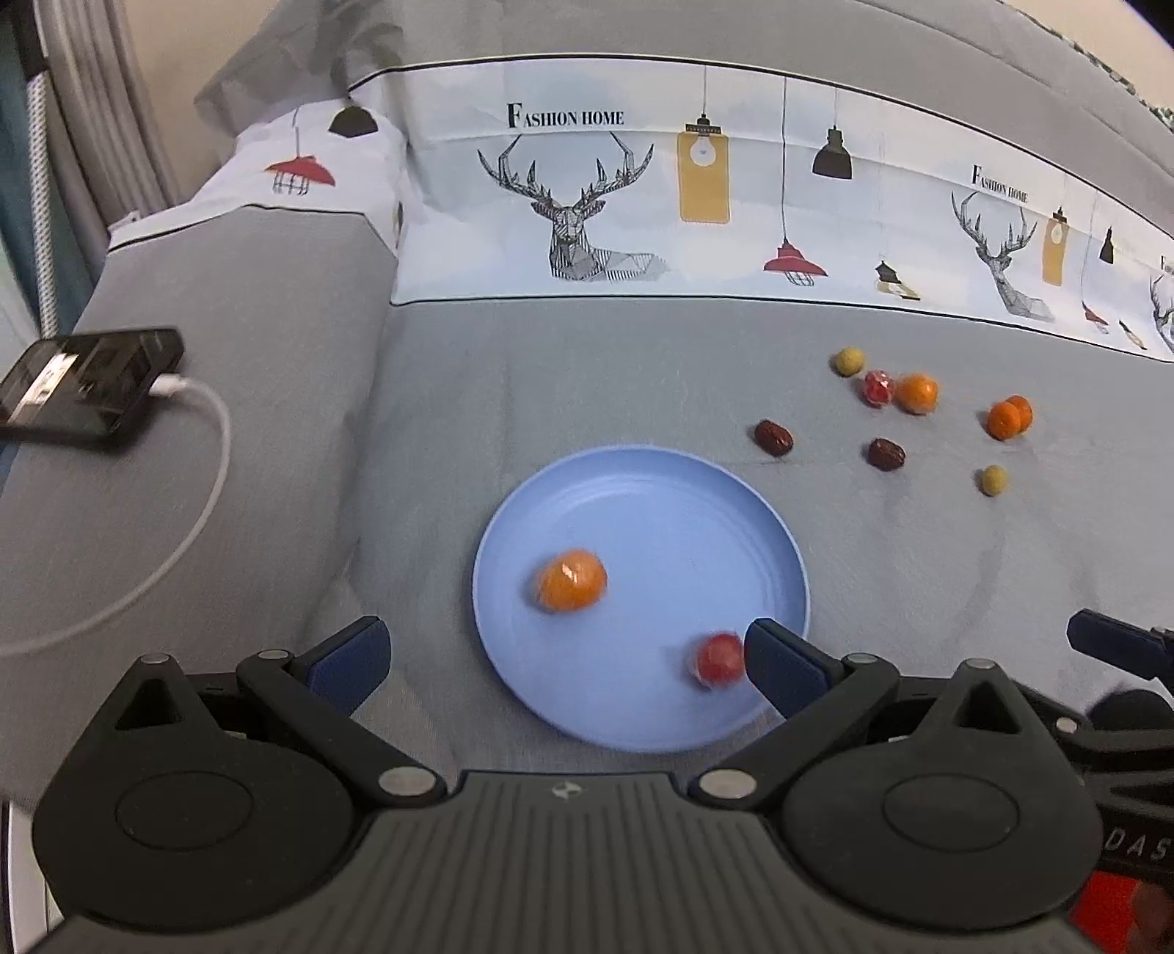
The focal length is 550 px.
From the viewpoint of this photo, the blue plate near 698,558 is 33 centimeters away.
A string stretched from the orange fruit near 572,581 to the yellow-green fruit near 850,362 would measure 33 centimeters.
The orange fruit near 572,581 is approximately 4 centimeters in width.
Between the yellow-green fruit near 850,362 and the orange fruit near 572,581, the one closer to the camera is the orange fruit.
